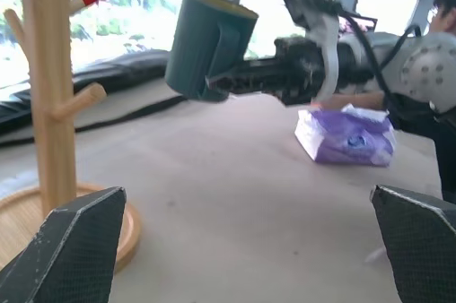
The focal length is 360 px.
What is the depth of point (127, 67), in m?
0.601
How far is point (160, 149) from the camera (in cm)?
45.4
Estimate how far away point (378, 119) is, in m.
0.493
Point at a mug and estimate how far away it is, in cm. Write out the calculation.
Pixel: (214, 30)
Endpoints: (174, 37), (240, 61)
Size in pixels = √((240 - 174)² + (61 - 37)²) = 70 px
Real size ≈ 6.8 cm
Depth = focal length · real size / size in pixels = 360 · 6.8 / 70 = 35.0 cm
